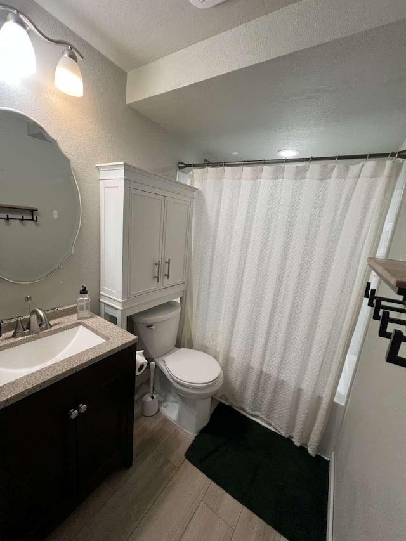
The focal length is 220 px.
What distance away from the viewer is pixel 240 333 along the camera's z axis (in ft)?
5.62

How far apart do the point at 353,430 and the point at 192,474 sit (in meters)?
0.96

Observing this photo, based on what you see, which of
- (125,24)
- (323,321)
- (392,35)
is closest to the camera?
(392,35)

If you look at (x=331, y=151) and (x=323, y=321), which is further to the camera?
(x=331, y=151)

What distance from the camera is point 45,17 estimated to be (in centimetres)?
100

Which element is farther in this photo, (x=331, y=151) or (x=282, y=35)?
(x=331, y=151)

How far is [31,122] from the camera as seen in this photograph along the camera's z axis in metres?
1.02

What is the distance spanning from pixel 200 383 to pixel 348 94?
1.82 metres

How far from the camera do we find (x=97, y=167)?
51.4 inches

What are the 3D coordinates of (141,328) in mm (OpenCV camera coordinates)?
(-448, 422, 1588)

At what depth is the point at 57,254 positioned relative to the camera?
3.94ft

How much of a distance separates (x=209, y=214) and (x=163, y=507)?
183 cm

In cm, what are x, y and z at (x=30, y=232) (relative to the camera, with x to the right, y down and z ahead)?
(-87, -19, 109)

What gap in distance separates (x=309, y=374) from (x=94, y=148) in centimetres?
197

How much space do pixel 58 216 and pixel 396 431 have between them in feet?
5.44

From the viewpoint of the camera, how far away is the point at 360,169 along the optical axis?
1227mm

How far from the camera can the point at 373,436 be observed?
0.81m

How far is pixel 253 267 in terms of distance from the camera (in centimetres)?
160

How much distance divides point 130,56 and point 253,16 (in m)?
0.70

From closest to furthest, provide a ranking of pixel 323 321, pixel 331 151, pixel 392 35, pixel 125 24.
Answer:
1. pixel 392 35
2. pixel 125 24
3. pixel 323 321
4. pixel 331 151

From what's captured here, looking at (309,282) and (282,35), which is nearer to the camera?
(282,35)

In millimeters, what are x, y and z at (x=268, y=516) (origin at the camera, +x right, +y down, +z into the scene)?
(347, 1312, 1157)

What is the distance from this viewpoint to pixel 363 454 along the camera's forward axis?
885 millimetres
